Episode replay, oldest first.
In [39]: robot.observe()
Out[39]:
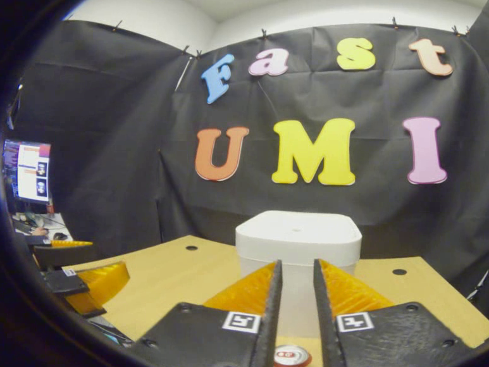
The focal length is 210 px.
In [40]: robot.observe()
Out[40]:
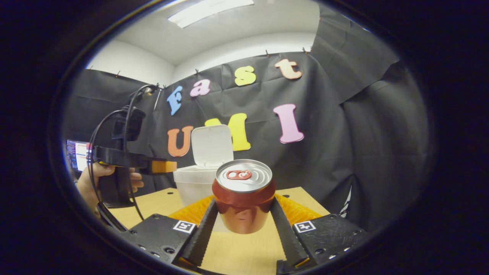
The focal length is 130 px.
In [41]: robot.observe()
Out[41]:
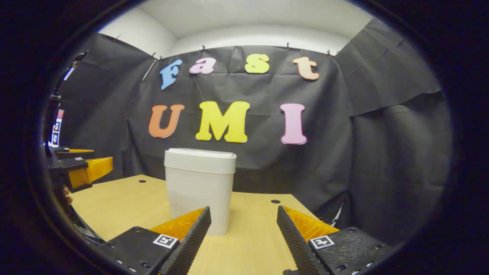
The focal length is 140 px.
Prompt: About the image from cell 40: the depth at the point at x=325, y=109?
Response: Around 70.8 cm.

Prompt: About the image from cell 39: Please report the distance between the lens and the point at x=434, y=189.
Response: Around 49.8 cm.

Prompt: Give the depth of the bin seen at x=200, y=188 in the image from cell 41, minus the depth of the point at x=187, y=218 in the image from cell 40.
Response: 25.2 cm.

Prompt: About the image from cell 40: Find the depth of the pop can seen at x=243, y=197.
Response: Around 9.0 cm.

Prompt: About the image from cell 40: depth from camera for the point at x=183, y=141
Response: Around 98.5 cm.

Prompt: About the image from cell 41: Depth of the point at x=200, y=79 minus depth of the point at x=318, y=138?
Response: Around 19.3 cm.

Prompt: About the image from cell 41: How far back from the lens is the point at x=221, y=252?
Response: Around 25.3 cm.

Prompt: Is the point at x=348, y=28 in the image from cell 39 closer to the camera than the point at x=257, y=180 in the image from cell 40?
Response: No.

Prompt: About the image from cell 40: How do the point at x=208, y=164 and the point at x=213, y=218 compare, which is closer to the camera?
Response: The point at x=213, y=218.

